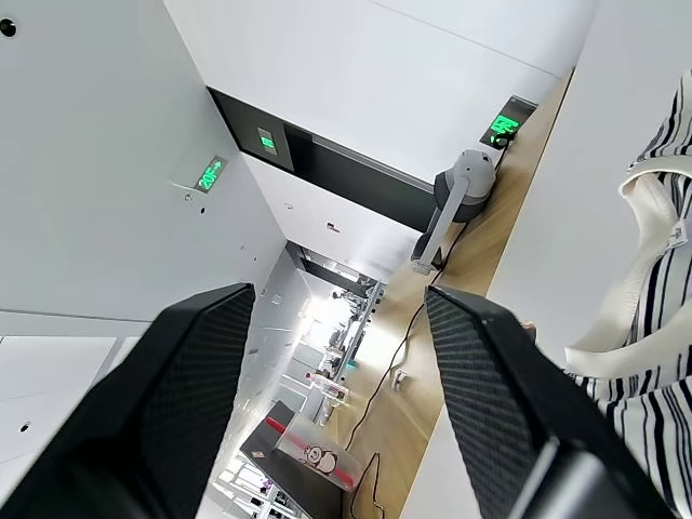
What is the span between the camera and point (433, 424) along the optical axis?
42.3 centimetres

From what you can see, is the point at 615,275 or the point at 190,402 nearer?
the point at 190,402

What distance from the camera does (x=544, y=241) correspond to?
1.159 feet

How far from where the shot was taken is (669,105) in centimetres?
25.5

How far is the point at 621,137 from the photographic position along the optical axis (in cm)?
30.3

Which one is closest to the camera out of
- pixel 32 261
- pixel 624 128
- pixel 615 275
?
pixel 615 275

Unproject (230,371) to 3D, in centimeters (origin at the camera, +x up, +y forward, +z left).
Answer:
(-2.5, 8.6, 3.1)

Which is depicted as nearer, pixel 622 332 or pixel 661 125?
pixel 622 332

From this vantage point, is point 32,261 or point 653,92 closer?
point 653,92

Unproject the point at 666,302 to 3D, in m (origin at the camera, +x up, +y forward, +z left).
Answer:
(-0.014, 0.174, -0.171)

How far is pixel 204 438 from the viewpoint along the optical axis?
0.242ft

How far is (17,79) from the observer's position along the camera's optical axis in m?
1.341

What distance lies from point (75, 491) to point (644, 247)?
27.6 centimetres

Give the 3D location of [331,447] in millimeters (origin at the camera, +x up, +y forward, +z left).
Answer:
(-342, 658, 31)

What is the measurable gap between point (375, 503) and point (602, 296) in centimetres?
44.1

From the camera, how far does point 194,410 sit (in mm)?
70

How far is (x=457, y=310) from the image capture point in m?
0.078

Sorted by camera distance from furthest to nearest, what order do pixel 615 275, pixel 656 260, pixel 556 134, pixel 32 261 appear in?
pixel 32 261 → pixel 556 134 → pixel 615 275 → pixel 656 260

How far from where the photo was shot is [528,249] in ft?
1.253

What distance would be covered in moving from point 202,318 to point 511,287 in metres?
0.379

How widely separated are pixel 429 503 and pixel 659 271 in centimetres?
29.8

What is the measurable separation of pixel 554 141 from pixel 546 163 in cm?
4.0

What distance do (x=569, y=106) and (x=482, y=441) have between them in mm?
551
